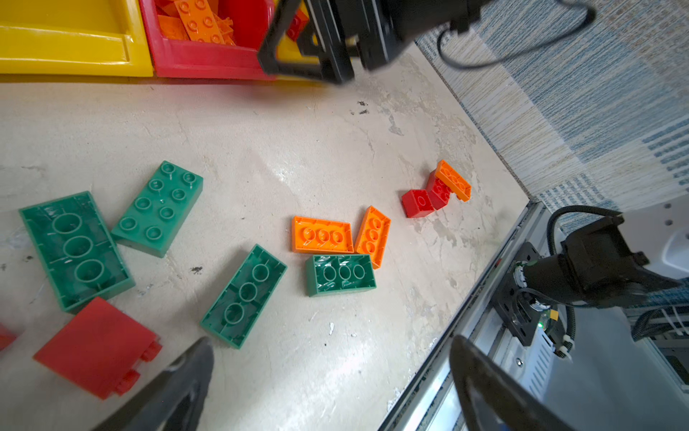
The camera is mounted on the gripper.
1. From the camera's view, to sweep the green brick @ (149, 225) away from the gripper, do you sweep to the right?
no
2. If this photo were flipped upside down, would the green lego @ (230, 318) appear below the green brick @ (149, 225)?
no
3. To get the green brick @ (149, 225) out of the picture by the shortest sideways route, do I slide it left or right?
left
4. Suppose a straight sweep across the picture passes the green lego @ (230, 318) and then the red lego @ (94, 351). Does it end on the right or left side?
left
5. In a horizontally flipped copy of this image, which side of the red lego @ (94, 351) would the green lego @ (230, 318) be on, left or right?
left
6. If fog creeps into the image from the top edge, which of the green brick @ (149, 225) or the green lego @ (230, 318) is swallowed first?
the green brick
